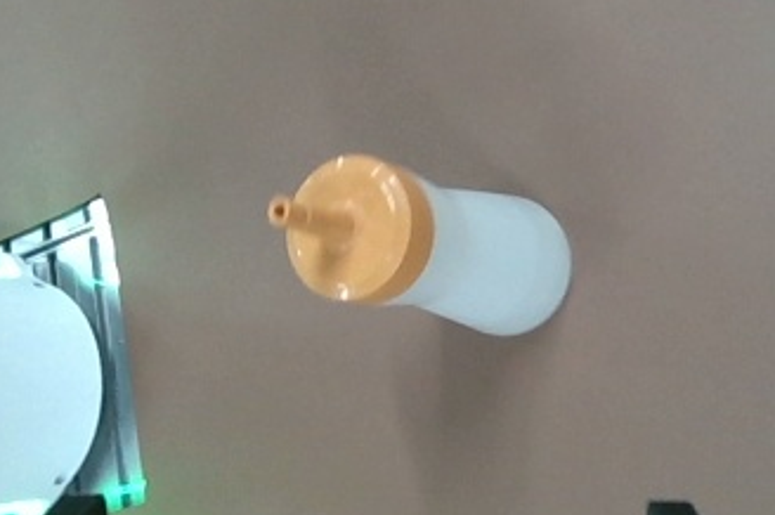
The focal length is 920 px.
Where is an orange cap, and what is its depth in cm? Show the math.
Pixel: (357, 218)
Edge pixels: (292, 264), (427, 196)
Span in the image = √((427 − 292)² + (264 − 196)²) = 151 px
Physical span ≈ 5.4 cm
Depth = focal length × physical span / span in the image = 920 × 5.4 / 151 = 32.9 cm
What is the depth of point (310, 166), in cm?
53.3
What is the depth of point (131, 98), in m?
0.606
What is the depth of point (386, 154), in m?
0.513
